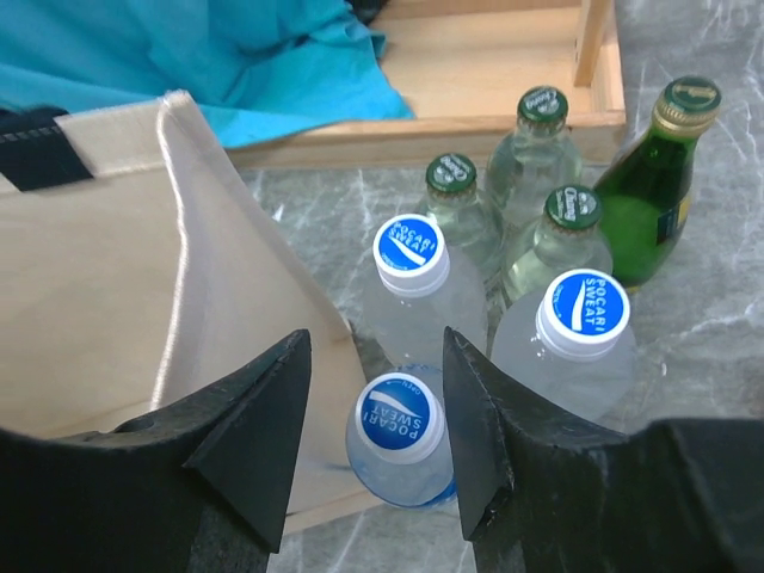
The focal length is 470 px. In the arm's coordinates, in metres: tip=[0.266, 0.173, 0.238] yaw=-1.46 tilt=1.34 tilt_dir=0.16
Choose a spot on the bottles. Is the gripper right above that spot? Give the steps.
Bottles: pixel (412, 256)
Where the gripper would land: (391, 364)
Offset right in the image ≈ 0.009 m
Offset up in the image ≈ 0.043 m
Image right, in the arm's axes = (cos(yaw), sin(yaw)) = (cos(-1.46), sin(-1.46)) = (0.111, -0.994)
Image up, in the arm's axes = (-sin(yaw), cos(yaw)) = (0.994, 0.111)
Move = offset right × image right + offset up × image up = 0.009 × (0.111, -0.994) + 0.043 × (0.994, 0.111) = (0.044, -0.004) m
Goal = tip + move = (0.266, 0.173) + (0.044, -0.004) = (0.310, 0.169) m
Length of the move = √(0.044² + (-0.004)²) = 0.044 m
Lined up (within 0.02 m)? 0.044 ≥ 0.02, so no
